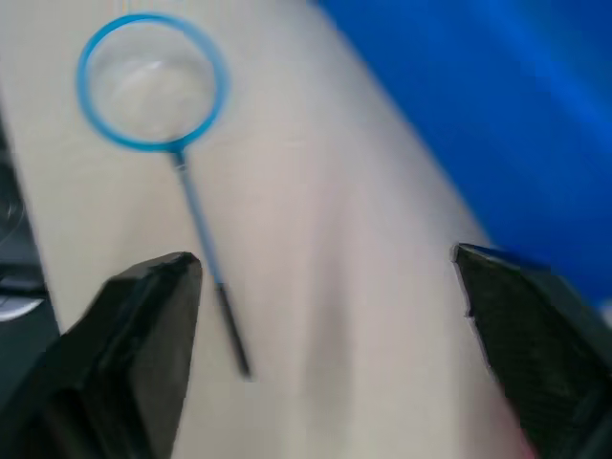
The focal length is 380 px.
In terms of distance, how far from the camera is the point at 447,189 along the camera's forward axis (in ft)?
0.737

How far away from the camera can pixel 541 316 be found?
6.4 cm

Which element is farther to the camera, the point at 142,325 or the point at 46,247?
the point at 46,247

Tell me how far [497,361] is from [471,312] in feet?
0.049

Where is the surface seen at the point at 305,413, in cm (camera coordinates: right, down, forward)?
(0.0, 8.8, 17.5)

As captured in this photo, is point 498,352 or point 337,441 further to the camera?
point 337,441

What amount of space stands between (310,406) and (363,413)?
0.086 feet

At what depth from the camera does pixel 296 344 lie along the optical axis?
18.8cm

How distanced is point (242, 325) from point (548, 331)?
148 millimetres

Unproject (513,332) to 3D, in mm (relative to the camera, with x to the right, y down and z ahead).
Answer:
(41, 21, 73)

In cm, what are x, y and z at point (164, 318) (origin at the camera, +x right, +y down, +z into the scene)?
(-2.6, 1.7, 7.0)

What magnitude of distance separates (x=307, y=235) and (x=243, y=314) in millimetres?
54

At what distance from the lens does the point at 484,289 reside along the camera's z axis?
8.5cm

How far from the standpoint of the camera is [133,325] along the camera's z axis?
0.061m

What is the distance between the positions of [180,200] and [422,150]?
0.149m

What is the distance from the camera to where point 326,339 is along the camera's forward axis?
19.1 centimetres

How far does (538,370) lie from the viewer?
0.066 metres

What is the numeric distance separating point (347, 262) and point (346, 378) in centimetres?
6.0

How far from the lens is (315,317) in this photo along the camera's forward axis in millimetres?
195

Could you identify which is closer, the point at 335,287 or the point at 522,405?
the point at 522,405

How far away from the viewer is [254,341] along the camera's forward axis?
0.608ft
